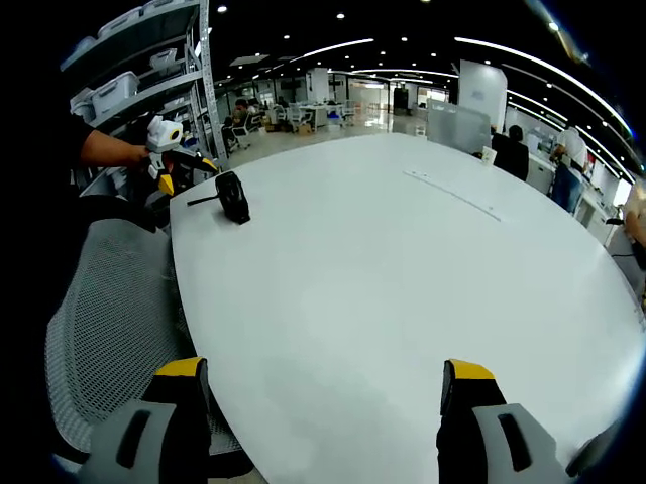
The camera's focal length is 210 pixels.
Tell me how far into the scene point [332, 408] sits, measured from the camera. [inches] 6.1 inches
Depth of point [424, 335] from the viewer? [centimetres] 20.1 centimetres
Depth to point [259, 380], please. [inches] 6.9 inches
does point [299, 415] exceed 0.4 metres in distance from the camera no
